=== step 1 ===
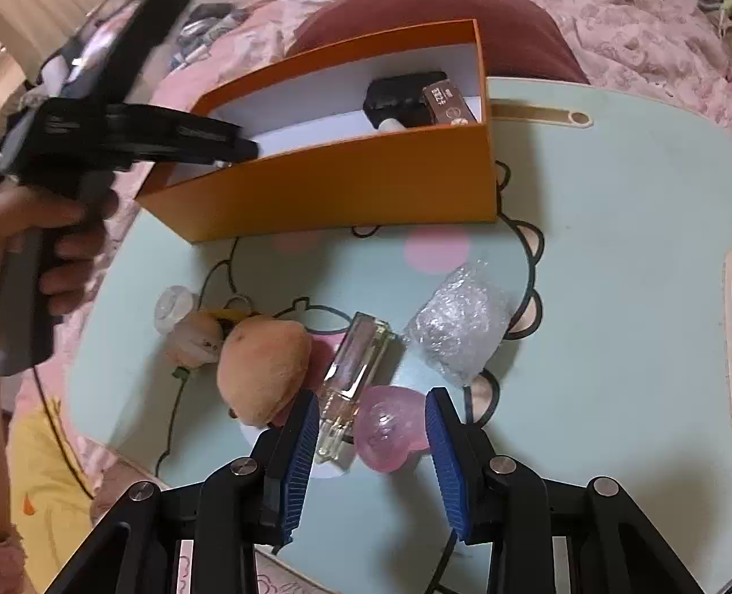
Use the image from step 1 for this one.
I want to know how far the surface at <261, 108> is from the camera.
~271 mm.
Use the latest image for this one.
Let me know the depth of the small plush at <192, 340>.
~182 mm.
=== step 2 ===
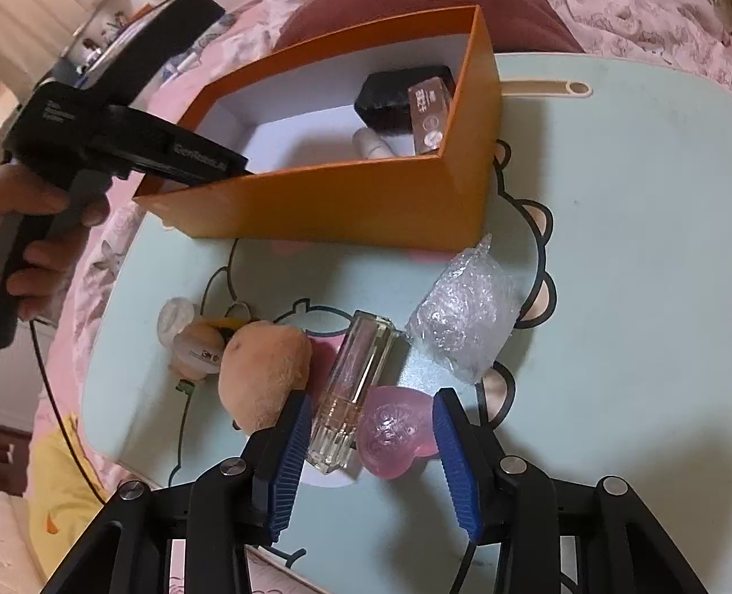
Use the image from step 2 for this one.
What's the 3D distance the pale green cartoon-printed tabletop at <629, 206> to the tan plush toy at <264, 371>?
~192 mm.
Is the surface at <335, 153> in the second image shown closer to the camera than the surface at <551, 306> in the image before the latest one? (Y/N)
N.
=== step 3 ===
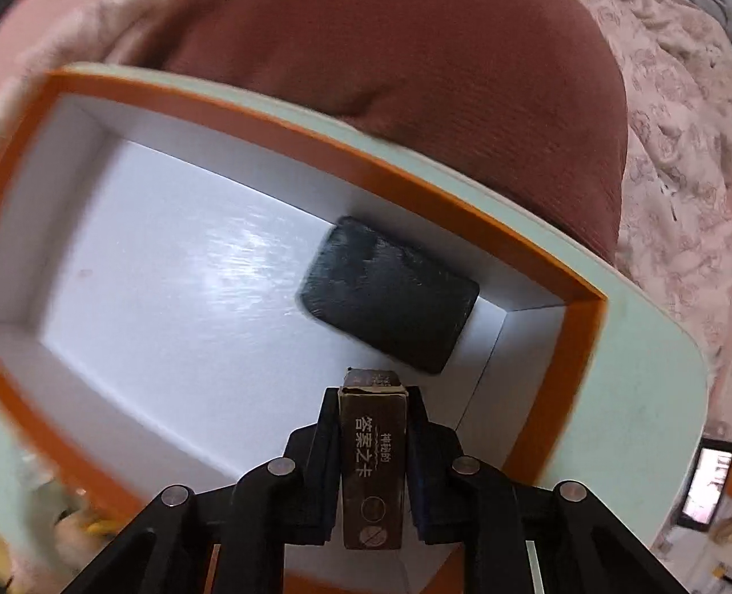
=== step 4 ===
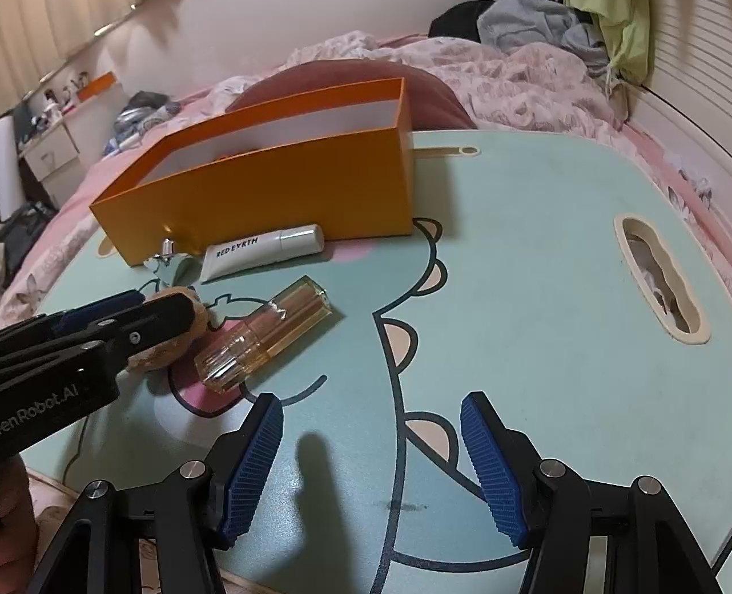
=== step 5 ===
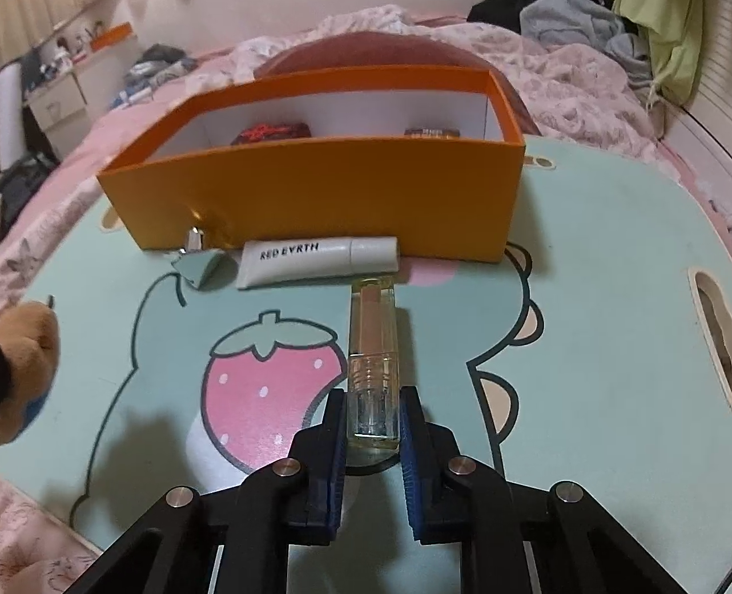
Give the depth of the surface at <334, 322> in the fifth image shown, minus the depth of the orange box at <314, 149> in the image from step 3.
65 mm.
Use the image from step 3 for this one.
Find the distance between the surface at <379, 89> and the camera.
~135 mm.
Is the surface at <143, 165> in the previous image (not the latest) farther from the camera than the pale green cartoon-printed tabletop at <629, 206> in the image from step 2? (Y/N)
Y.
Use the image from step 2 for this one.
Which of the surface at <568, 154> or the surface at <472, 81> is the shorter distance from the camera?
The surface at <472, 81>.
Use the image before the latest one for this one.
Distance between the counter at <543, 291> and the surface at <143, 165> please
~337 mm.
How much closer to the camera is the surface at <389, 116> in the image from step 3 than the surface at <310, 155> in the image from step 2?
97 mm.
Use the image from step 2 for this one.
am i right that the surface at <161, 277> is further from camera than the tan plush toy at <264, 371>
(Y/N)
Y.
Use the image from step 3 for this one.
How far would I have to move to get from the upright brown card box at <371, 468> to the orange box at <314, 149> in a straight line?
~93 mm.
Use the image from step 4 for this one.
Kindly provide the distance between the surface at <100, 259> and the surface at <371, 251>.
~287 mm.
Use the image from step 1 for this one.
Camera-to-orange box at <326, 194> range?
~184 mm.
